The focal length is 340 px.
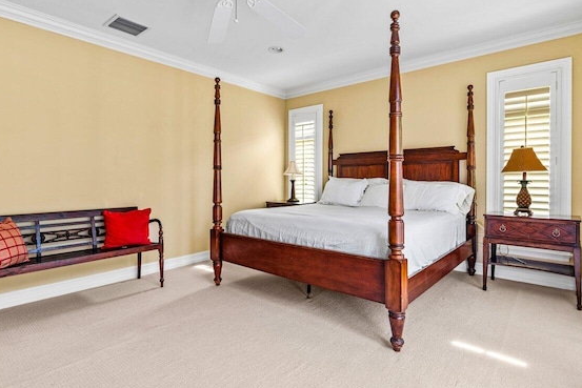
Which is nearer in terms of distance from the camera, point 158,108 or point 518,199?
point 518,199

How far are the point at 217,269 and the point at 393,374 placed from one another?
2.23 meters

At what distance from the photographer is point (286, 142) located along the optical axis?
5988 mm

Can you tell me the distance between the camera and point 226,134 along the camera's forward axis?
16.5 feet

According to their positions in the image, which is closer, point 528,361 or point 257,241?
point 528,361

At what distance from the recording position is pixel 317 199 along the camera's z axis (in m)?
5.49

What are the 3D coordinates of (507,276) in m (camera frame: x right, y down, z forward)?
(2.42, 0.92, 3.70)

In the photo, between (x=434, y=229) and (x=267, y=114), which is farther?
(x=267, y=114)

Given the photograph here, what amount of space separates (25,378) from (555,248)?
4.04 meters

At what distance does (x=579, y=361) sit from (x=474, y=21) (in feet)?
9.87

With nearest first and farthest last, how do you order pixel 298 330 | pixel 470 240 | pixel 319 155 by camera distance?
1. pixel 298 330
2. pixel 470 240
3. pixel 319 155

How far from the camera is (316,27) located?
346cm

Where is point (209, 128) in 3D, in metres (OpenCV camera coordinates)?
(-1.13, -0.91, 4.78)

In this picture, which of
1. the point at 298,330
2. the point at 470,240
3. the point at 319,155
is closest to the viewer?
the point at 298,330

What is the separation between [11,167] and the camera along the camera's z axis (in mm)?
3146

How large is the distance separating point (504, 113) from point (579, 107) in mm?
641

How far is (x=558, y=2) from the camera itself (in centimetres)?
296

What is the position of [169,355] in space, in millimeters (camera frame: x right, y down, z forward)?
(-786, 1055, 2181)

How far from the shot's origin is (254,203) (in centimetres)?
548

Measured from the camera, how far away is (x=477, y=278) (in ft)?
12.3

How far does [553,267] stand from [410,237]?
1846mm

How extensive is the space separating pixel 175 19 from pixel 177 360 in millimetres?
2994

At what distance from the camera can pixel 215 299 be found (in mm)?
3233
